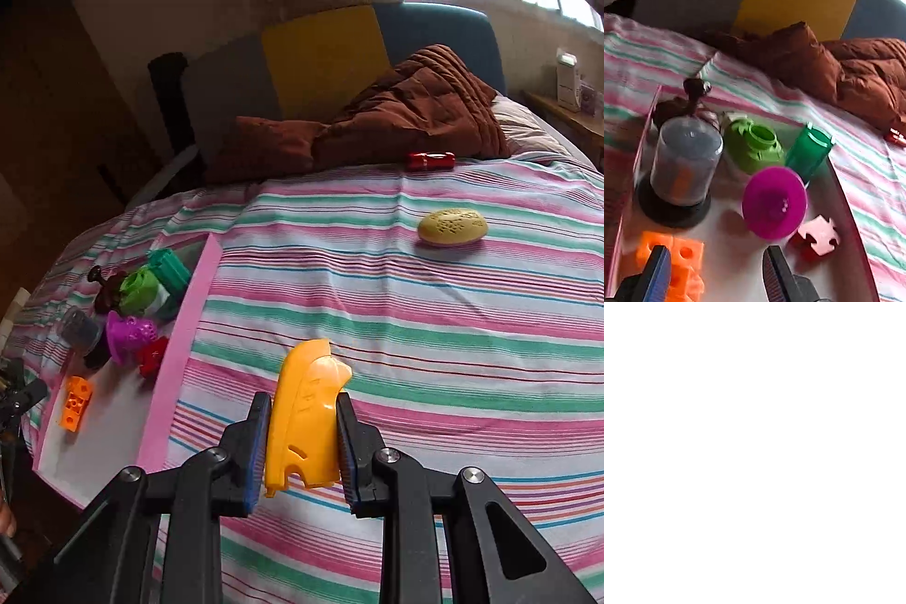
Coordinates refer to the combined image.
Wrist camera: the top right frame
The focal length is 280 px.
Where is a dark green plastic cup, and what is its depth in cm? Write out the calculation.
Location: (809, 153)
Edge pixels: (793, 143), (822, 163)
Size in the image = √((822 − 793)² + (163 − 143)²) = 35 px
Actual size ≈ 3.4 cm
Depth = focal length × actual size / size in the image = 280 × 3.4 / 35 = 27.2 cm
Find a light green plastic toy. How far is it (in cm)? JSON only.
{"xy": [756, 144], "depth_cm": 23.7}
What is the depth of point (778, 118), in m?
0.307
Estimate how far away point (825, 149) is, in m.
0.244
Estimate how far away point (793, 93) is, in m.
0.432
